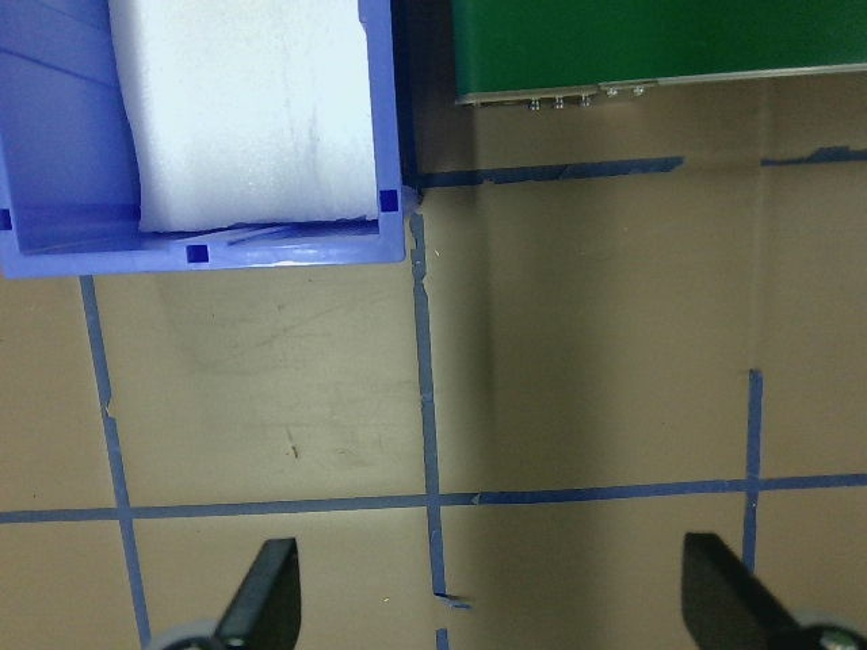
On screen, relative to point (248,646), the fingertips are higher.
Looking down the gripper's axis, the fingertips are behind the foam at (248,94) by 25.5 centimeters.
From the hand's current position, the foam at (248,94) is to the left.
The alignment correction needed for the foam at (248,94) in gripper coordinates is 13.3 centimeters to the left and 17.6 centimeters up.
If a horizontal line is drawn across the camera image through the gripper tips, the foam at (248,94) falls above it.
